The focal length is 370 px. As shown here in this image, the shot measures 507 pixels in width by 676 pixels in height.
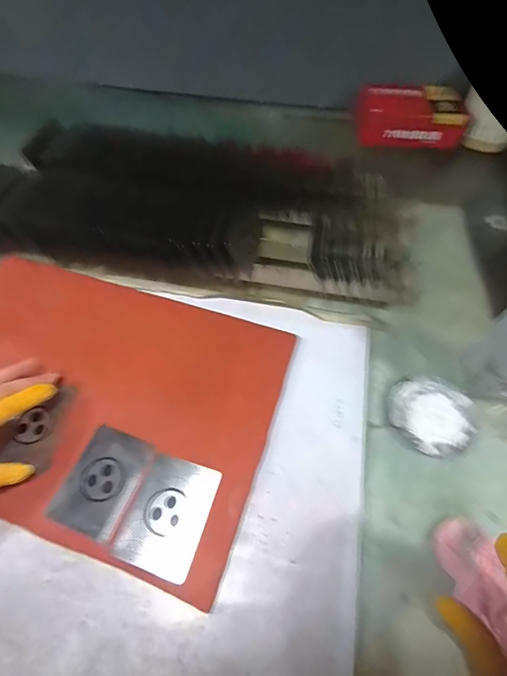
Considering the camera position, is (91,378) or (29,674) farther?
(91,378)

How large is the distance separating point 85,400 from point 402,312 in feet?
1.21

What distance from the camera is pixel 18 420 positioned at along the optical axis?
0.36 m

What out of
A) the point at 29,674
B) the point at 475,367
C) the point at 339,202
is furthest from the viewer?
the point at 339,202

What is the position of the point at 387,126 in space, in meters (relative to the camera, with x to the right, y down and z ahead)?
(0.217, -0.344, 0.602)

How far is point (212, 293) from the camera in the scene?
454 mm

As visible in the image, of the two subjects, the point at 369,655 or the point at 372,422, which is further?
the point at 372,422

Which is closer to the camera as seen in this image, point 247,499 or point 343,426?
point 247,499

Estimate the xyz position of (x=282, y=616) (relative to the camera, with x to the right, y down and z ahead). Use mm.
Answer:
(22, 216, 288)

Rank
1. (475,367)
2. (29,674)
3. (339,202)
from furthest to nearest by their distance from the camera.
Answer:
(339,202)
(475,367)
(29,674)

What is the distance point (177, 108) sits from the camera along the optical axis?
0.73 meters

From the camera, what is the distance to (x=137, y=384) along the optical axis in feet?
1.27

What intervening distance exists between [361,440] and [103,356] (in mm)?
285

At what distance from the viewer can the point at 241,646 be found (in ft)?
0.92

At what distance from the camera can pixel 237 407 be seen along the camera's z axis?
0.38 m

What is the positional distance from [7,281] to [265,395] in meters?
0.35

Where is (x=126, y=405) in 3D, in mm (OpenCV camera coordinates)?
(-129, 68, 376)

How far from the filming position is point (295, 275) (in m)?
0.42

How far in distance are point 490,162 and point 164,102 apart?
613 mm

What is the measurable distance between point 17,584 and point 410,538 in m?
0.33

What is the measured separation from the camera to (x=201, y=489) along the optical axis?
329 millimetres

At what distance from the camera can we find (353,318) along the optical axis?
434mm
